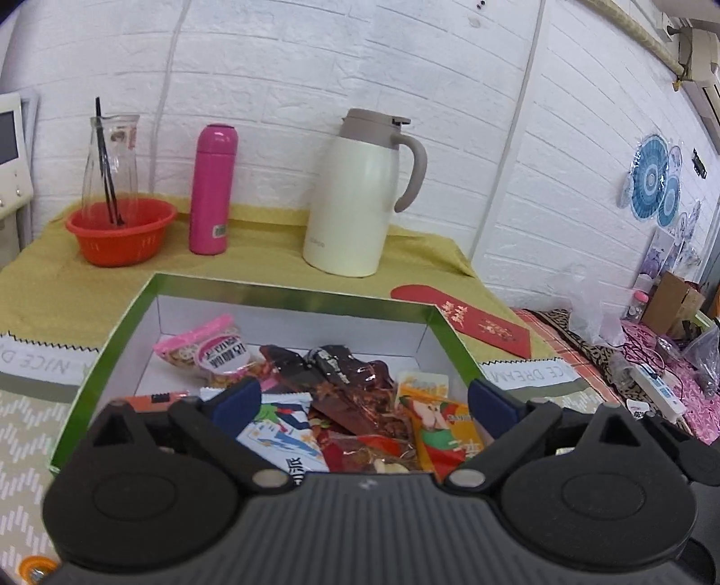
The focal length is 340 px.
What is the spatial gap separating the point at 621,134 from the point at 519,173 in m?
0.434

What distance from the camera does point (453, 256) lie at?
25.92 inches

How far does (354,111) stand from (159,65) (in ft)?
1.133

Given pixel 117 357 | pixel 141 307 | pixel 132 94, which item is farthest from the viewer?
pixel 132 94

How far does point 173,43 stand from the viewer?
35.0 centimetres

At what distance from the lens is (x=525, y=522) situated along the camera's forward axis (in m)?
0.042

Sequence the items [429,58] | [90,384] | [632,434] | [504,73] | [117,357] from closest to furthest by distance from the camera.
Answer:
[632,434], [90,384], [117,357], [429,58], [504,73]

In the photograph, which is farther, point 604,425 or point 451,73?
point 451,73

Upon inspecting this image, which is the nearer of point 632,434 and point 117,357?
point 632,434

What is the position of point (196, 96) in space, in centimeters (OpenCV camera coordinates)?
(-28.3, -32.7, 41.6)

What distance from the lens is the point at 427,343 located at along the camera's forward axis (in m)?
0.341

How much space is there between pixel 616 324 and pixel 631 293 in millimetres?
443

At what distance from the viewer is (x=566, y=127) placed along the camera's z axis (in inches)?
24.45

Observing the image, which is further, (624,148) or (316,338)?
(624,148)

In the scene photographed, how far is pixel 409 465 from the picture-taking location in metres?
0.187

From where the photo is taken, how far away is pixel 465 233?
0.695 m

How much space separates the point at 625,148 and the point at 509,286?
0.581m

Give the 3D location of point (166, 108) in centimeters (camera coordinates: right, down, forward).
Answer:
(-33.4, -31.2, 40.7)

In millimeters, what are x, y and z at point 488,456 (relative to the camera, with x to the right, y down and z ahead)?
(27, 36, 67)

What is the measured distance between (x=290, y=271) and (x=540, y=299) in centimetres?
70.9

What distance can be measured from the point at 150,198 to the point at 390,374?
48.3 centimetres

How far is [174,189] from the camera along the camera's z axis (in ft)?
1.579

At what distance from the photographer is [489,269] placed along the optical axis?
0.759 meters
